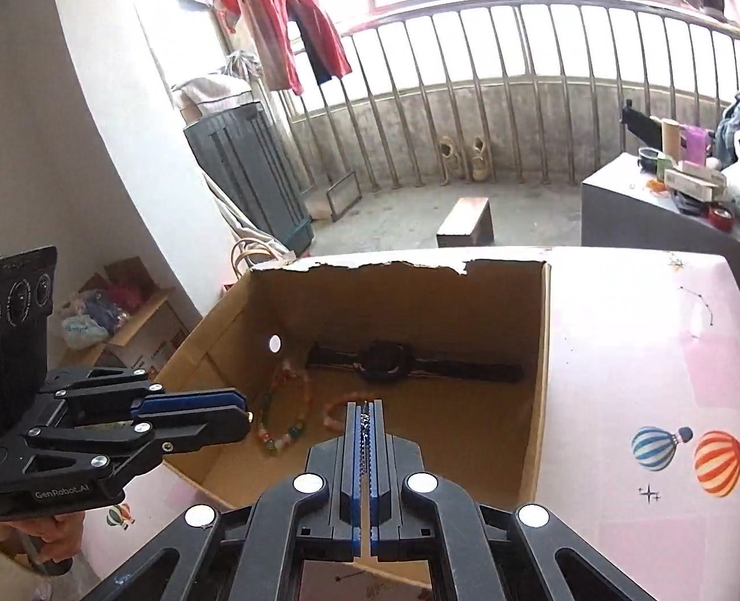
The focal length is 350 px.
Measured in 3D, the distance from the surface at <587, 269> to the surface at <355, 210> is 1713 mm.
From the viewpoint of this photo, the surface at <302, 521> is 61 mm away.
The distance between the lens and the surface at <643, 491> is 163 mm.
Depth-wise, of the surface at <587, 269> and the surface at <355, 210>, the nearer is the surface at <587, 269>.
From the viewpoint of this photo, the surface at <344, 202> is 1953 mm away.
